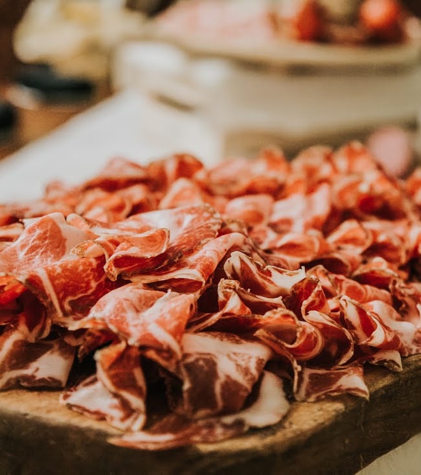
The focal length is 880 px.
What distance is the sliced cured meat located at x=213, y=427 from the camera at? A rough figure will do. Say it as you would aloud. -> Forty-six centimetres.
